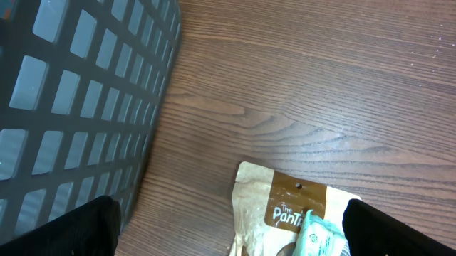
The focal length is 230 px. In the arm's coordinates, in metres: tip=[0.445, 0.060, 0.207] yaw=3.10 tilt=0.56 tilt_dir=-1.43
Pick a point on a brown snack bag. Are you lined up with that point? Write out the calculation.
Brown snack bag: at (274, 198)
Going straight down, the gripper lands at: (245, 169)
Gap right in the picture: about 0.034 m
Gap up in the picture: about -0.031 m
Picture right, in the arm's axes = (cos(yaw), sin(yaw)) = (cos(3.10), sin(3.10)) = (-0.999, 0.042)
Picture up, in the arm's axes = (-sin(yaw), cos(yaw)) = (-0.042, -0.999)
Move = gap right * picture right + gap up * picture up = 0.034 * (-0.999, 0.042) + (-0.031) * (-0.042, -0.999) = (-0.033, 0.032) m
New position = tip + move = (0.445, 0.060) + (-0.033, 0.032) = (0.412, 0.092) m
Length of the move = sqrt((-0.033)^2 + 0.032^2) = 0.046 m
Lined up (within 0.02 m)? 0.046 >= 0.02, so no
